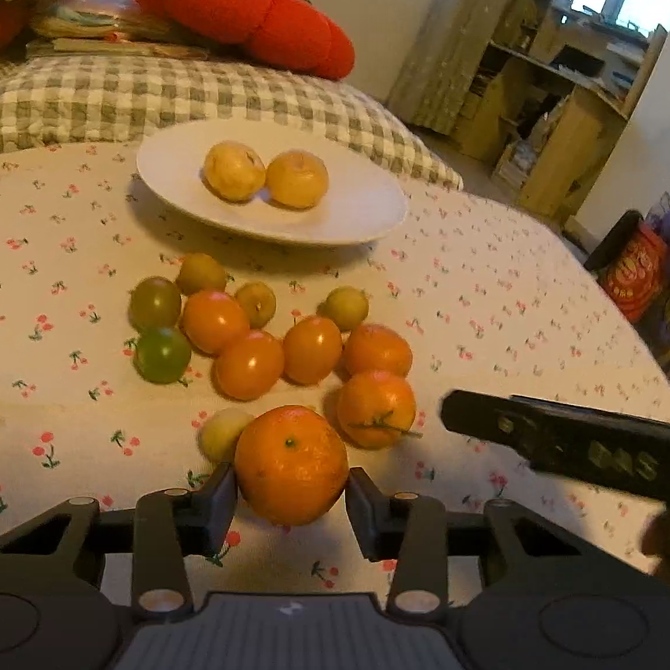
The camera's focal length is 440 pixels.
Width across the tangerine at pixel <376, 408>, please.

3.8 centimetres

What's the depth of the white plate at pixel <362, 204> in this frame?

32.8 centimetres

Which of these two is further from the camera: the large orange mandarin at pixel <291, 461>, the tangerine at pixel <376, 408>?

the tangerine

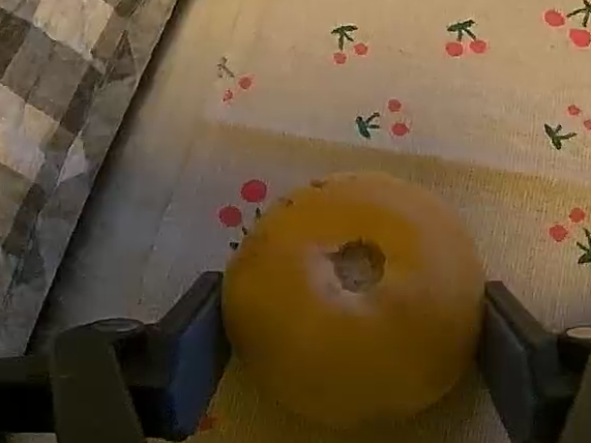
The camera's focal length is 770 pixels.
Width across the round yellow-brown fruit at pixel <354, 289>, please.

4.6 centimetres

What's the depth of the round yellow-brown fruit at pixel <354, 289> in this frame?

12.9 centimetres

